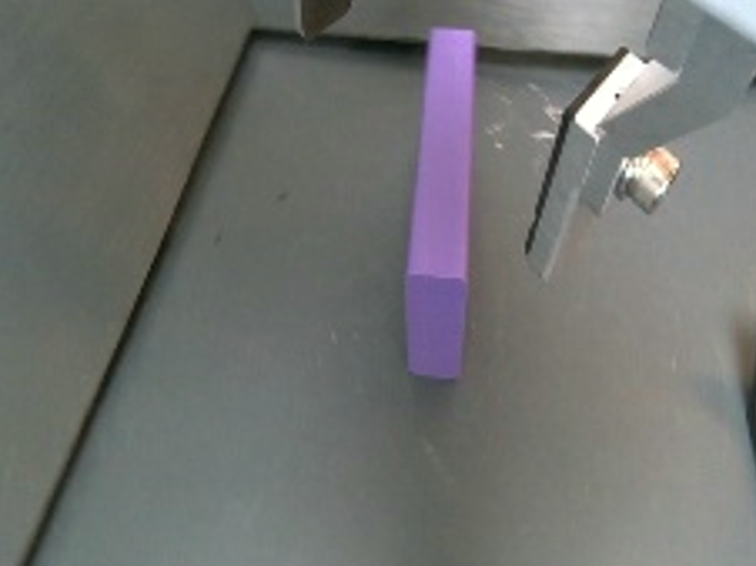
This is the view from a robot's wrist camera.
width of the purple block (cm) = 1.7
